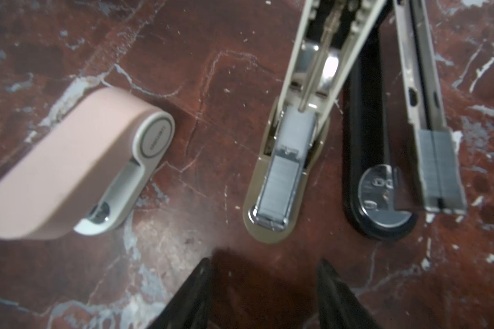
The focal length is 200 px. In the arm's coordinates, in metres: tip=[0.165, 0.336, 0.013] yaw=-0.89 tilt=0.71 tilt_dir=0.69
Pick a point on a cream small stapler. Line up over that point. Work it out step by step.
Cream small stapler: at (76, 183)
Going straight down, the gripper lands at: (259, 264)
Offset right in the picture ≈ -0.066 m
Offset up in the picture ≈ 0.034 m
Picture right, in the arm's axes = (cos(yaw), sin(yaw)) = (cos(-0.89), sin(-0.89)) = (0.629, -0.777)
Picture up, in the arm's axes = (-sin(yaw), cos(yaw)) = (0.777, 0.629)
Move = offset right × picture right + offset up × picture up = -0.066 × (0.629, -0.777) + 0.034 × (0.777, 0.629) = (-0.015, 0.073) m
New position = tip + move = (0.165, 0.336) + (-0.015, 0.073) = (0.150, 0.409) m
Length of the move = √((-0.015)² + 0.073²) = 0.075 m
Lined up already (within 0.02 m)? 0.075 ≥ 0.02, so no
